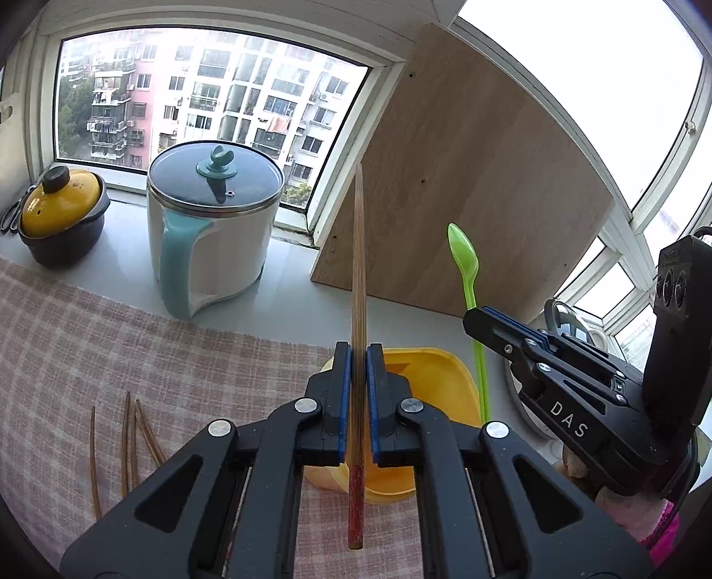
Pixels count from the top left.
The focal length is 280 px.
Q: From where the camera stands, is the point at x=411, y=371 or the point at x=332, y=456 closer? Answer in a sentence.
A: I'd say the point at x=332, y=456.
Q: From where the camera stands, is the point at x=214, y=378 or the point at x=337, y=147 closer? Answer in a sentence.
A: I'd say the point at x=214, y=378.
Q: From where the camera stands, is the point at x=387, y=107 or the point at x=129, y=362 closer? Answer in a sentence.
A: I'd say the point at x=129, y=362.
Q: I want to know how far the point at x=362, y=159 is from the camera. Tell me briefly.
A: Somewhere near 0.317 m.
